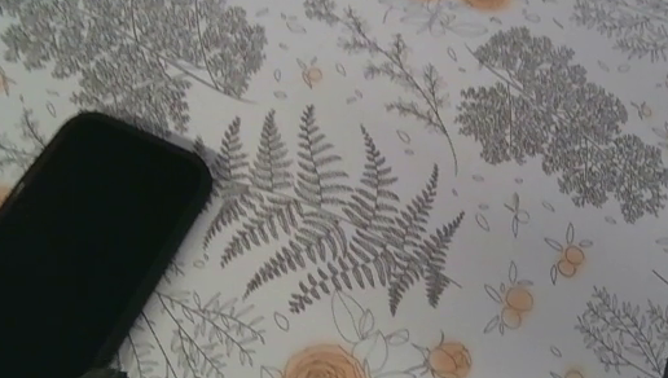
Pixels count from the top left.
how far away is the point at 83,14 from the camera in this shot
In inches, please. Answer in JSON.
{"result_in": 12.2}
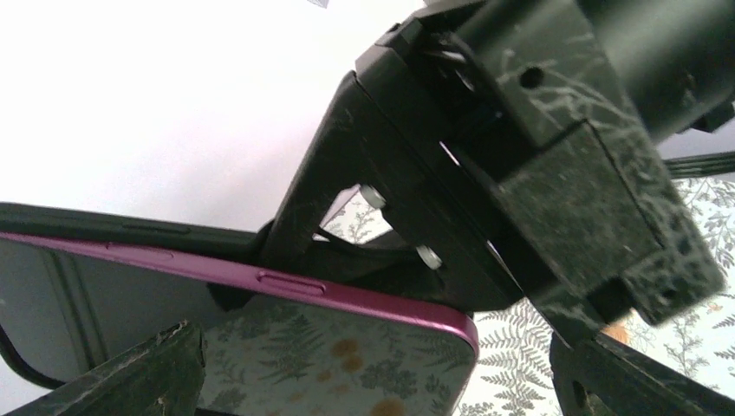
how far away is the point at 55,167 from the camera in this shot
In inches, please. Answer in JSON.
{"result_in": 11.5}
